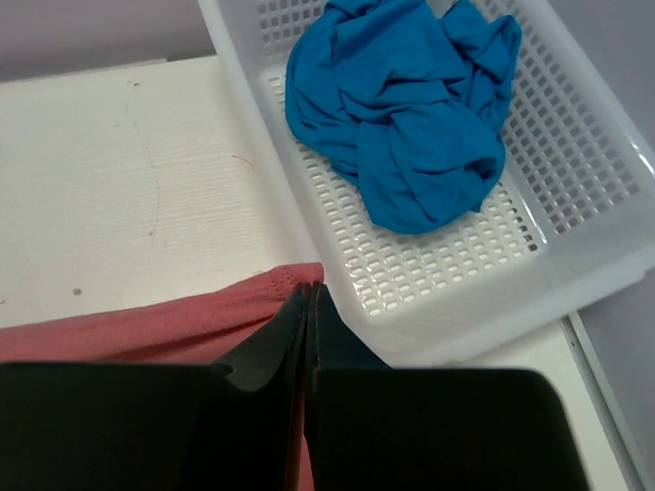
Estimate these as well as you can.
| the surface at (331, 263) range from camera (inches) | 14 |
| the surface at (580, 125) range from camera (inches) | 13 |
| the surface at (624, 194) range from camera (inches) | 12 |
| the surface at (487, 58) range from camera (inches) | 14 |
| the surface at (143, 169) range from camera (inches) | 15 |
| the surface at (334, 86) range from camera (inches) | 15 |
